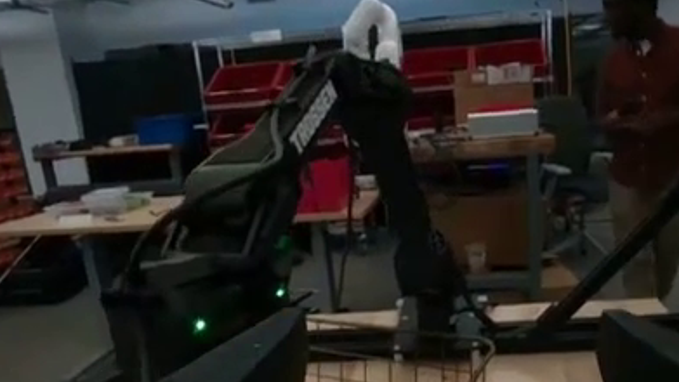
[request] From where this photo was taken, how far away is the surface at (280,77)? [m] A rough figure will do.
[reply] About 3.8 meters.
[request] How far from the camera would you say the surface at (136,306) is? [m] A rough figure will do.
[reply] Approximately 0.4 meters.
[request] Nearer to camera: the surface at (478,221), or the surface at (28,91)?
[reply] The surface at (478,221) is closest.
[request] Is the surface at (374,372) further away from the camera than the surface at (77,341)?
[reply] no
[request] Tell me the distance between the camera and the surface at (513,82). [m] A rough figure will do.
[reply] Depth: 3.0 meters.
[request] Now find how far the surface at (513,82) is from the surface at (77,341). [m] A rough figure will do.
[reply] The distance is about 2.8 meters.
